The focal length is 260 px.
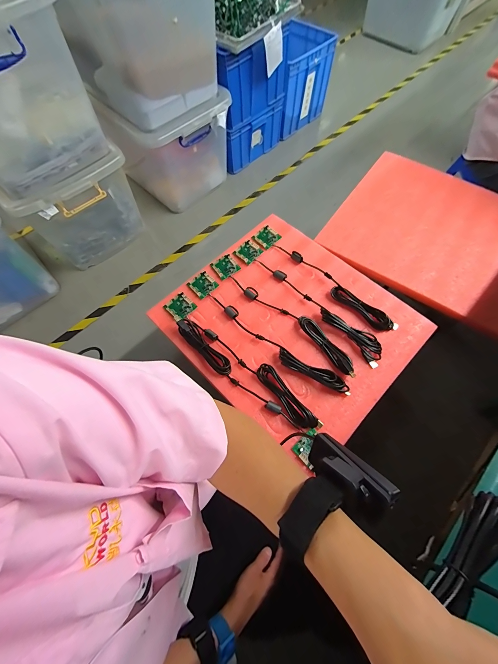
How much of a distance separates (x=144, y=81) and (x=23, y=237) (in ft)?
3.27

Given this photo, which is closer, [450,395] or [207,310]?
[207,310]

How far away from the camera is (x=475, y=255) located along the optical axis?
0.66 metres

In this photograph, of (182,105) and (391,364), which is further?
(182,105)

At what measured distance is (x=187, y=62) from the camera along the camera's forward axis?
0.98 m

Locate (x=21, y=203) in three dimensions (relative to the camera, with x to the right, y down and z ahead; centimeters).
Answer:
(-78.3, -44.4, 90.4)

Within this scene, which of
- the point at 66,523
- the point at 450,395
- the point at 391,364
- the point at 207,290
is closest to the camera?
the point at 66,523

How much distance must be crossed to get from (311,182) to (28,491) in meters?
1.75

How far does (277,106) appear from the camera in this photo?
146.7 centimetres

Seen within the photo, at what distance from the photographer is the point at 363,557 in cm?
15.8

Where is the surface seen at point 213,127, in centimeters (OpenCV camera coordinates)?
(-15.7, -91.6, 117.3)

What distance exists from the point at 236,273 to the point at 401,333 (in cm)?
40.3

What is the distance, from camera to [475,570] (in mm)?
178

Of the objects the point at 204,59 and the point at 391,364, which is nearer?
the point at 391,364

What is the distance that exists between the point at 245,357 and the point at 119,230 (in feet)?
3.48

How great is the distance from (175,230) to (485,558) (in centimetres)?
167.5

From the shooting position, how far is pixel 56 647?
0.15 m

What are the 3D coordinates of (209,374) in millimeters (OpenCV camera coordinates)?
(-83, 90, 550)

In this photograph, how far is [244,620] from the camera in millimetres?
366

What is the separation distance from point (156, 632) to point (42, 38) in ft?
4.09

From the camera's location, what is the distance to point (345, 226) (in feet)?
2.34

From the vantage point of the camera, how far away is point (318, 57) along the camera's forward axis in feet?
4.76

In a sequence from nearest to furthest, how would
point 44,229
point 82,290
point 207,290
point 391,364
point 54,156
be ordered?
point 391,364 → point 207,290 → point 54,156 → point 44,229 → point 82,290
